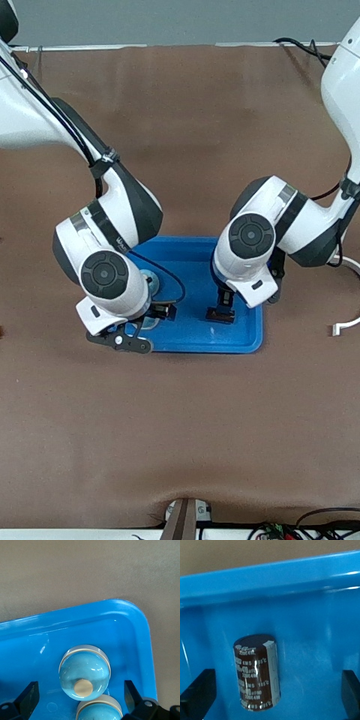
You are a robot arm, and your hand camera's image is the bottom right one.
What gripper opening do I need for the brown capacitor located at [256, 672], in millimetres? 28
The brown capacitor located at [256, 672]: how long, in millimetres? 53
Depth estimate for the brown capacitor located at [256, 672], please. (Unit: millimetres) 142
